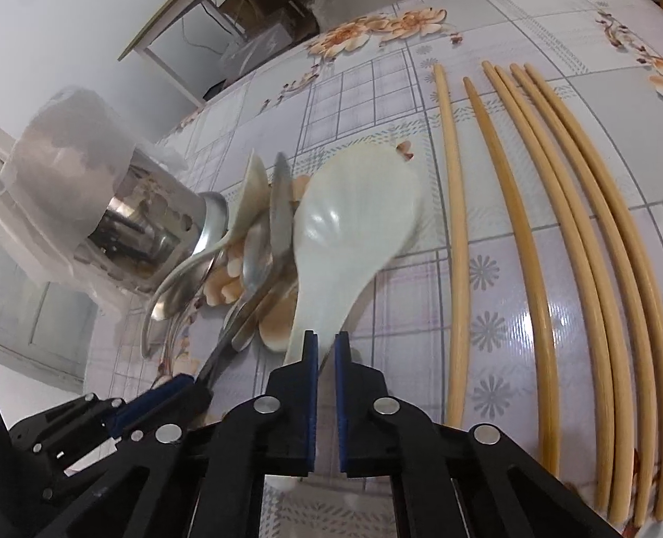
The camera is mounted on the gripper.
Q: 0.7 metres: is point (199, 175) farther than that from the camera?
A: no
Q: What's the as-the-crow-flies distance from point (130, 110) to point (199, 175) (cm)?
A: about 147.2 centimetres
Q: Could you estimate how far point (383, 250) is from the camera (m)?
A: about 0.146 metres
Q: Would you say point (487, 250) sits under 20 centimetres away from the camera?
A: yes
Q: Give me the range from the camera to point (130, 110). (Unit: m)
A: about 1.276 metres
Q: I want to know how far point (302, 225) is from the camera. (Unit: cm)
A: about 16.8 centimetres
